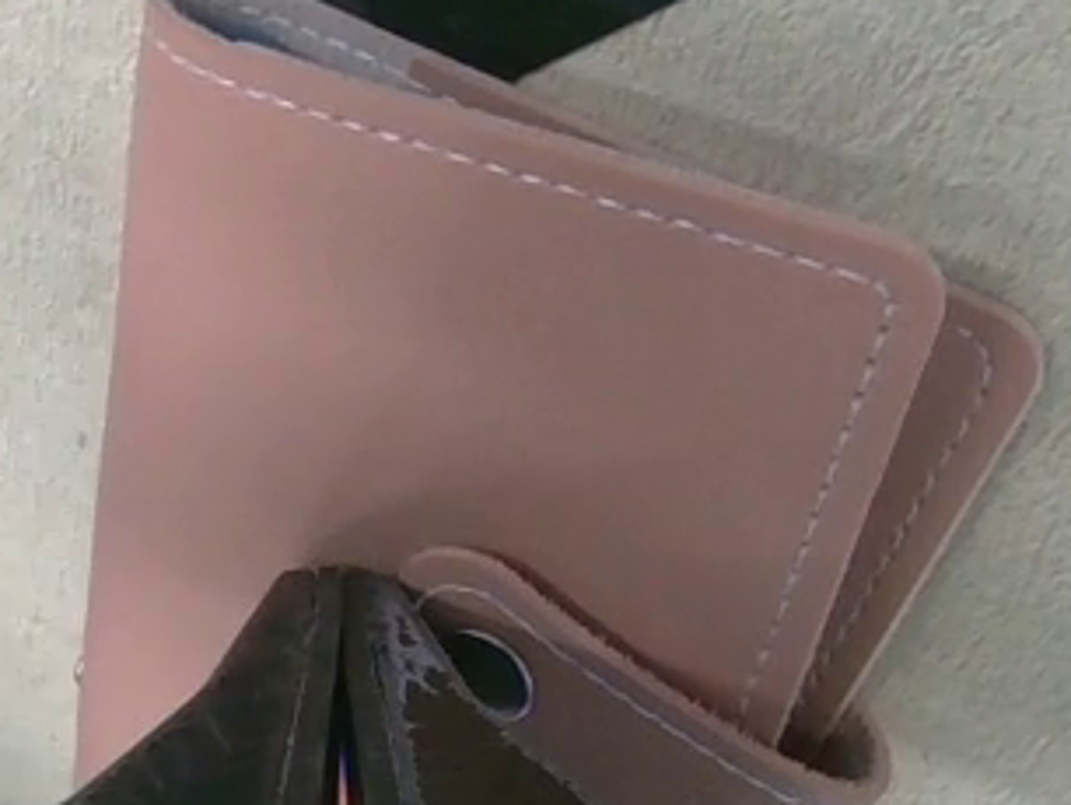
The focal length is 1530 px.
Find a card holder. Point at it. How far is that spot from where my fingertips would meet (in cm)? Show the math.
Where the fingertips would meet: pixel (348, 623), depth ≈ 14.8 cm
Card holder: pixel (519, 369), depth ≈ 13.1 cm
Ahead = object depth − fingertip depth = 13.1 − 14.8 = -1.7 cm
Right of the fingertips ≈ 1.5 cm
Down from the fingertips ≈ -2.5 cm
Straight-line distance = √(ahead² + right² + down²) = √((-1.7)² + 1.5² + (-2.5)²) = 3.4 cm
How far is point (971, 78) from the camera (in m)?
0.116
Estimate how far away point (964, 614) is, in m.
0.135
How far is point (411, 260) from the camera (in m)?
0.131
